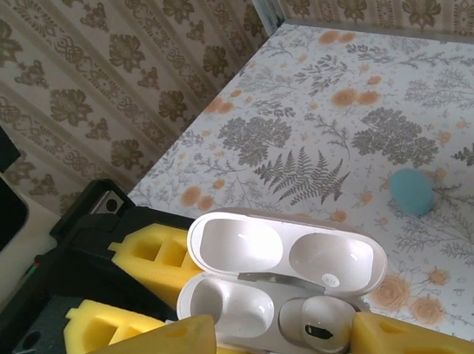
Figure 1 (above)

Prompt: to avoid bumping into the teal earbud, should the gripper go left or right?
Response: left

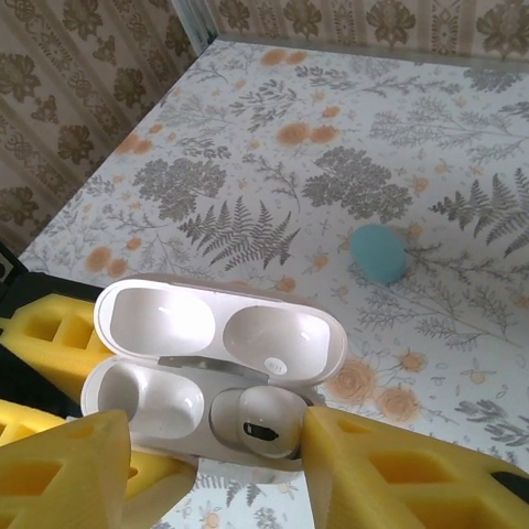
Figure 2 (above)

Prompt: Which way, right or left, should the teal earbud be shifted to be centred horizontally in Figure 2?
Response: left

